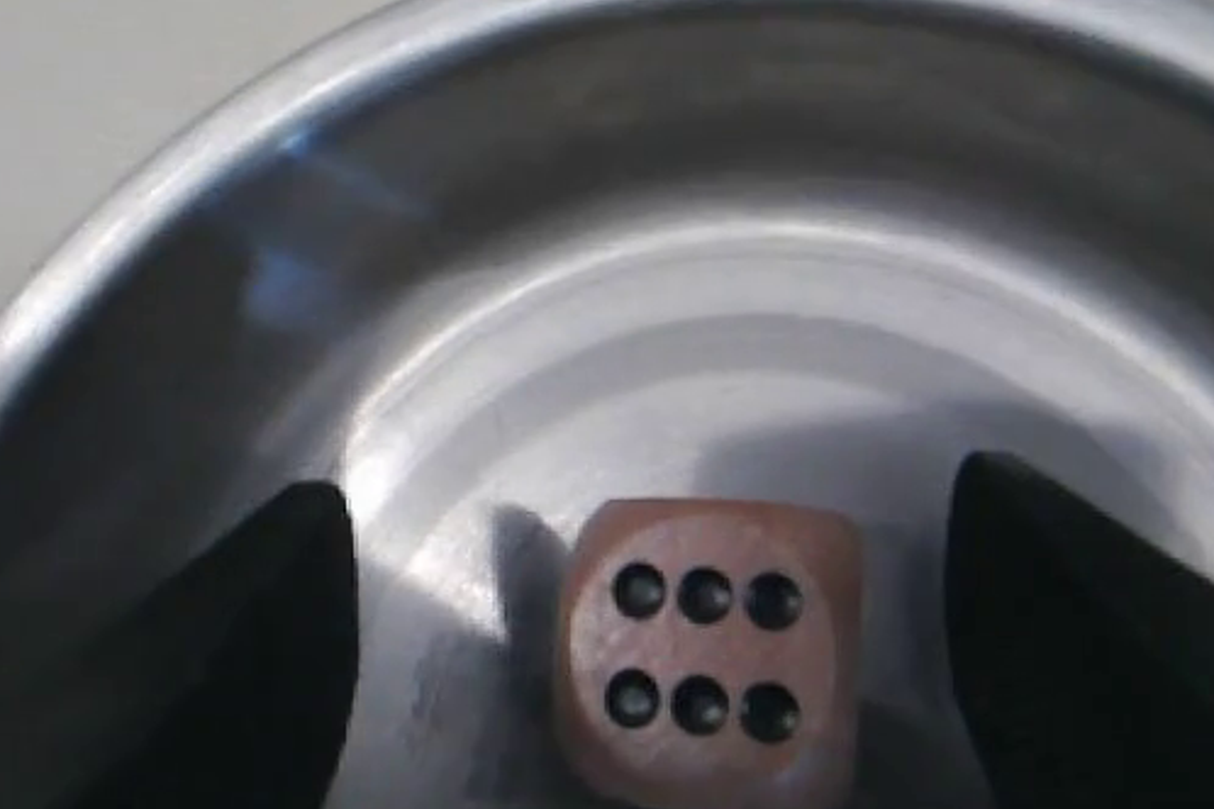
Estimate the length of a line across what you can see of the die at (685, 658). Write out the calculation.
Actual size ≈ 2.8 cm
Opposite edges: (557, 652), (856, 667)
Apparent size = √((856 - 557)² + (667 - 652)²) = 299 px
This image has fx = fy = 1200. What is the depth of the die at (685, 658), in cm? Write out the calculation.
Depth = focal length · actual size / apparent size = 1200 · 2.8 / 299 = 11.2 cm
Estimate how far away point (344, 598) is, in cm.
11.2
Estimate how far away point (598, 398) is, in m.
0.154
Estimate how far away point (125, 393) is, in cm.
13.3
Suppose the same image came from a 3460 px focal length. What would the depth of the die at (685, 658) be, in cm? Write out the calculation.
Depth = focal length · actual size / apparent size = 3460 · 2.8 / 299 = 32.4 cm
